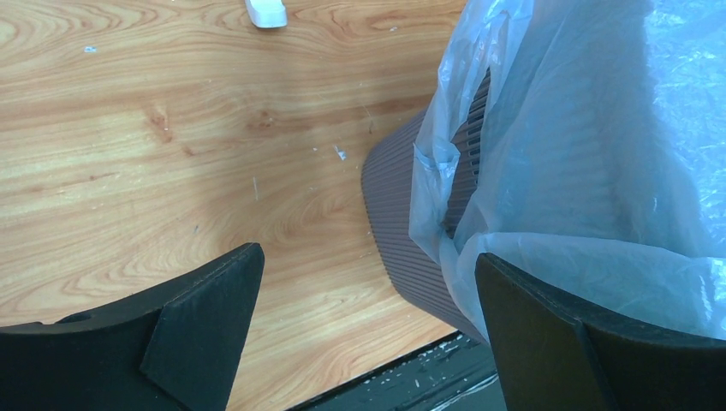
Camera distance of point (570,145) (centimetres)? 14.8 cm.
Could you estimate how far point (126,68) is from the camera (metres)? 0.315 m.
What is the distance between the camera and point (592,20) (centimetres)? 13.5 cm.
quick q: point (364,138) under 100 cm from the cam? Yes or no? Yes.
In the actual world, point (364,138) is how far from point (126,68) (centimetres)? 22.4 cm.
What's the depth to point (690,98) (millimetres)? 108 mm.
